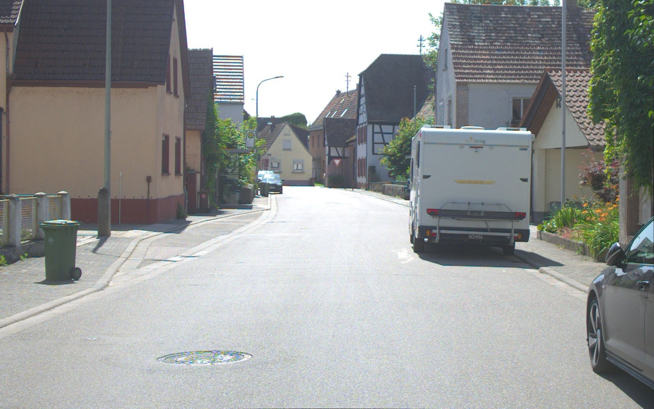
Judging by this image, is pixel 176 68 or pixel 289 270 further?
pixel 176 68

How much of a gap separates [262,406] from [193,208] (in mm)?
34340

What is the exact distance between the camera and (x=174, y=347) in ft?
36.0

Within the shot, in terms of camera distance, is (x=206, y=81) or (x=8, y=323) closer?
(x=8, y=323)

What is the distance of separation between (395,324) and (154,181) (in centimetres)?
2546

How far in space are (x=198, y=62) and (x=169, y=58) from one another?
5421 millimetres

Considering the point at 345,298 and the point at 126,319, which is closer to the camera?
the point at 126,319

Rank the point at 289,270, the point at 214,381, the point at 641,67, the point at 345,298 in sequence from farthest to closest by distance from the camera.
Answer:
1. the point at 289,270
2. the point at 641,67
3. the point at 345,298
4. the point at 214,381

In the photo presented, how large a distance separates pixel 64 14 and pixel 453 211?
64.7 feet

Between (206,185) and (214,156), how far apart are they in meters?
2.02

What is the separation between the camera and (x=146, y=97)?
122ft

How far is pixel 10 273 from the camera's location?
1884 cm

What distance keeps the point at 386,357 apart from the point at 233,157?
41.6 meters

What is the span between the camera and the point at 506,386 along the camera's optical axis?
28.8ft

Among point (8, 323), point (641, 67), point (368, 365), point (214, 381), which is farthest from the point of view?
point (641, 67)

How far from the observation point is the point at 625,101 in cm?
2044

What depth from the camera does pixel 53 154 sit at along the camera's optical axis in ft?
121

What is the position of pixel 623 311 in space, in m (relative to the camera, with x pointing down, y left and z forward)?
(0.79, -2.16, 8.43)

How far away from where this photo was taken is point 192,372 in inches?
370

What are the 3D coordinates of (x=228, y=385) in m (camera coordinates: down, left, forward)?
(1.40, 0.73, 8.89)

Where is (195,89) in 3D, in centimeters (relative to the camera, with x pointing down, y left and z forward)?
(-411, 485, 4359)

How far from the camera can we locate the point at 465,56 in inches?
2124

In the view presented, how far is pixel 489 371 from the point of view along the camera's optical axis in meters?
9.51
